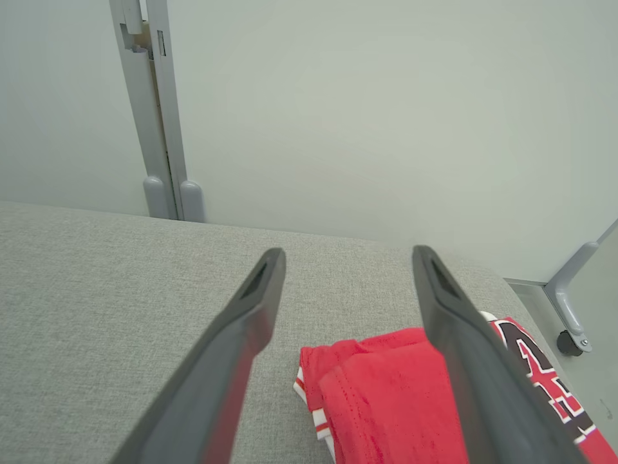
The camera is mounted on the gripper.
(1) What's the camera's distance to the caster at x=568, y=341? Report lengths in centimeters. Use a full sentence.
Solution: In this image, the depth of the caster at x=568, y=341 is roughly 81.4 cm.
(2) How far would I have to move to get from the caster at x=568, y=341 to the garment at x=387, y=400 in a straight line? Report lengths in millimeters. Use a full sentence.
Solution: Taking depth into account, the caster at x=568, y=341 and the garment at x=387, y=400 are 958 mm apart.
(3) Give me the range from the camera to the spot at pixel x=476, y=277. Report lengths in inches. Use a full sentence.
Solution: The z-distance from the camera to the spot at pixel x=476, y=277 is 15.8 in.
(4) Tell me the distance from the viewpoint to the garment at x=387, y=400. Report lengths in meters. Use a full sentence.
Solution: From the viewpoint of this photo, the garment at x=387, y=400 is 0.176 m away.
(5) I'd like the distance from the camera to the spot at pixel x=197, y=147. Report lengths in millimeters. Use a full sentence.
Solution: The range from the camera to the spot at pixel x=197, y=147 is 606 mm.
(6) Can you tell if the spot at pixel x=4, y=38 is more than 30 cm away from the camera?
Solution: yes
